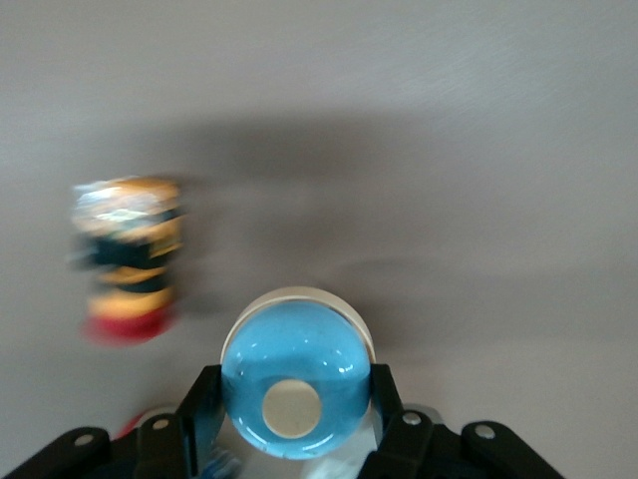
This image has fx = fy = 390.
[INFO] the spot at pixel [42, 231] distance from lens: 21.1 centimeters
[INFO] the spot at pixel [490, 395] ↔ the blue bell at [295, 384] distance: 13.9 centimeters
[INFO] the spot at pixel [138, 322] vs the blue bell at [295, 384] farther: the spot at pixel [138, 322]
[INFO] the spot at pixel [490, 395] camera depth: 21.2 centimeters
